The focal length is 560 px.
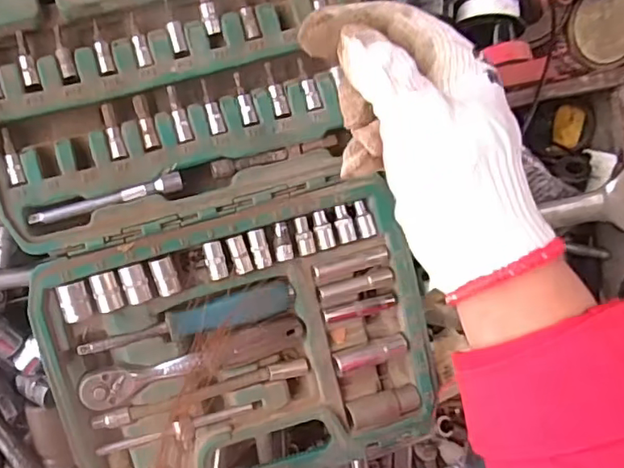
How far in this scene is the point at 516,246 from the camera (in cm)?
25.9

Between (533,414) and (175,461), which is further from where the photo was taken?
(175,461)

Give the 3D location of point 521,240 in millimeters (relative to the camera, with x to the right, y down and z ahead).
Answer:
(86, 4, 258)

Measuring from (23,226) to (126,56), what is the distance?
0.13m

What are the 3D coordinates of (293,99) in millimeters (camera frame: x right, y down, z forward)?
(-16, -87, 378)

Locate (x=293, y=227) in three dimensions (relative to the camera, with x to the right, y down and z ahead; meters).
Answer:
(-0.015, -0.003, 0.373)

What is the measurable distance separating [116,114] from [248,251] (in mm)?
124

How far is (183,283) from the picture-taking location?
36.0 cm

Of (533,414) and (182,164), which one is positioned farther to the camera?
(182,164)

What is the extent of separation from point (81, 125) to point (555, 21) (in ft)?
3.07

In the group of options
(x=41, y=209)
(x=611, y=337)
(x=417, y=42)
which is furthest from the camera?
(x=41, y=209)

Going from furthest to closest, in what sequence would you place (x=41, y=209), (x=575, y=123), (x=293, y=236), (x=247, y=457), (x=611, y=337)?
(x=575, y=123)
(x=247, y=457)
(x=293, y=236)
(x=41, y=209)
(x=611, y=337)

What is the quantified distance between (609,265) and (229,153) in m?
0.34

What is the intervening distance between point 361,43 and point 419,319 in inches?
7.78

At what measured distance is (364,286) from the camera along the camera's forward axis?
1.269 ft

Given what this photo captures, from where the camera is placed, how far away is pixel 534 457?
0.28 m

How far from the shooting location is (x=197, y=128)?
0.36 m

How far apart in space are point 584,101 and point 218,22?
0.30m

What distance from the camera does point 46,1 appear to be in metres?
0.34

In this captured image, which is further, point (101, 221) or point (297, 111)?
point (297, 111)

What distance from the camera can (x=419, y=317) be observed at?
0.40 meters

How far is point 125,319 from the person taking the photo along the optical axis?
34.6cm

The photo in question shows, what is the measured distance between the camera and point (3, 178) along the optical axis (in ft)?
1.06
